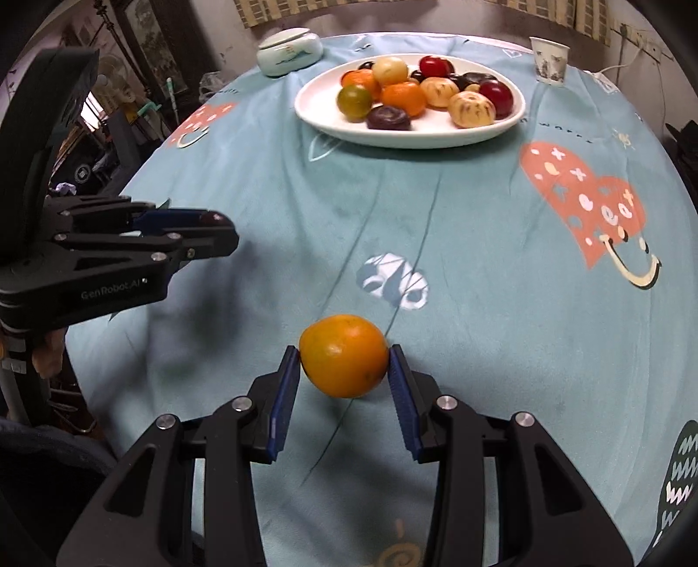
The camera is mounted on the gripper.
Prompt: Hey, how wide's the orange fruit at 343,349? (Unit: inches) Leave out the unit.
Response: 1.5

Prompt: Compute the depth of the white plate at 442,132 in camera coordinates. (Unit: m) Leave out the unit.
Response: 0.166

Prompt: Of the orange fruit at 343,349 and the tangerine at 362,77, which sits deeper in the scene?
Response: tangerine

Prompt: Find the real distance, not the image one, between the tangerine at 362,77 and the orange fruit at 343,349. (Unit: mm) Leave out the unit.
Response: 284

